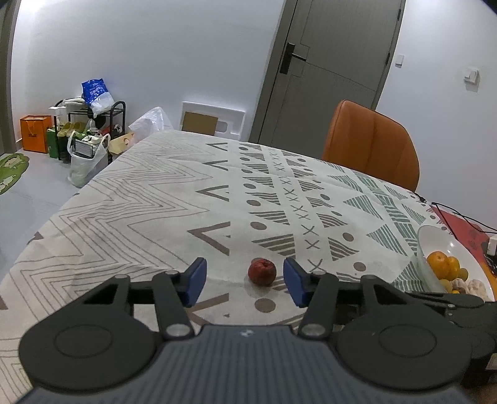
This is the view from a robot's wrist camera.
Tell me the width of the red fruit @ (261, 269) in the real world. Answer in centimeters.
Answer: 2.6
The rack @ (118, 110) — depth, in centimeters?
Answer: 143.6
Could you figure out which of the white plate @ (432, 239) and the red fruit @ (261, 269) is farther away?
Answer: white plate
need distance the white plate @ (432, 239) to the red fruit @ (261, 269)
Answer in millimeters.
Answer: 319
